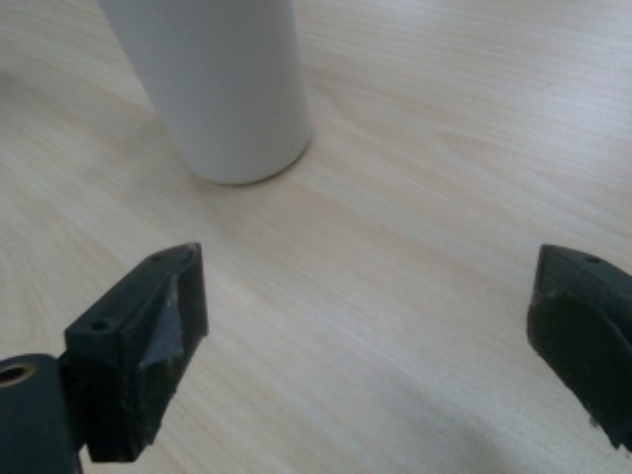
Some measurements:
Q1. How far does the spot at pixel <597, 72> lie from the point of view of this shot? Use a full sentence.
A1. The camera sees the spot at pixel <597, 72> at a depth of 23.7 centimeters.

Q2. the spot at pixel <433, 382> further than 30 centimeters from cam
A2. nope

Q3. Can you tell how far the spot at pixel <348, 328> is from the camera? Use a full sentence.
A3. The z-distance from the camera to the spot at pixel <348, 328> is 16.1 centimeters.

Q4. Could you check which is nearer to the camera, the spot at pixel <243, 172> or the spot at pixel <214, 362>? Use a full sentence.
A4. Of the spot at pixel <243, 172> and the spot at pixel <214, 362>, the shallower in depth is the spot at pixel <214, 362>.

